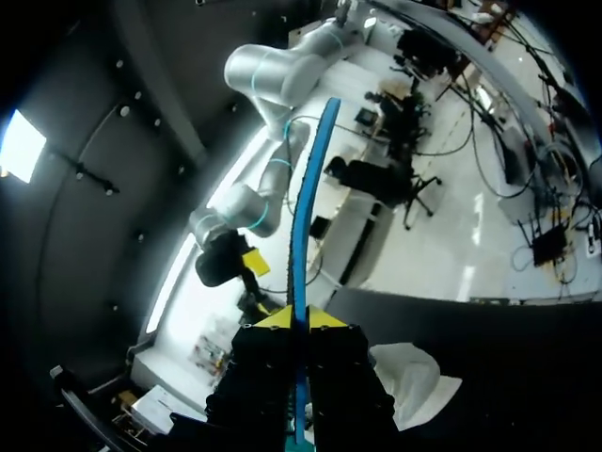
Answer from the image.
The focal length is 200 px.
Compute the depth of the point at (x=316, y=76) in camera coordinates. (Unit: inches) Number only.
12.9

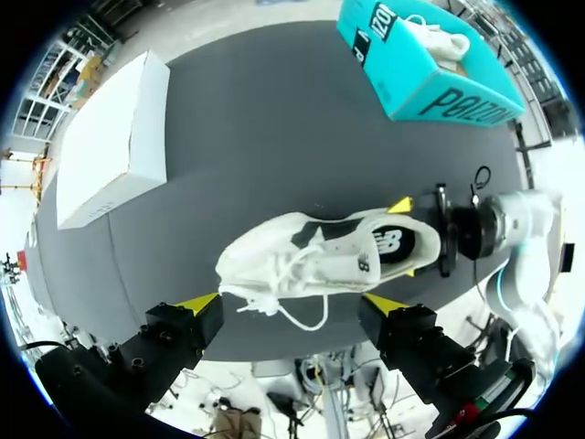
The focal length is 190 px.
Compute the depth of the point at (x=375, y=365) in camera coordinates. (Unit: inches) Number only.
29.5

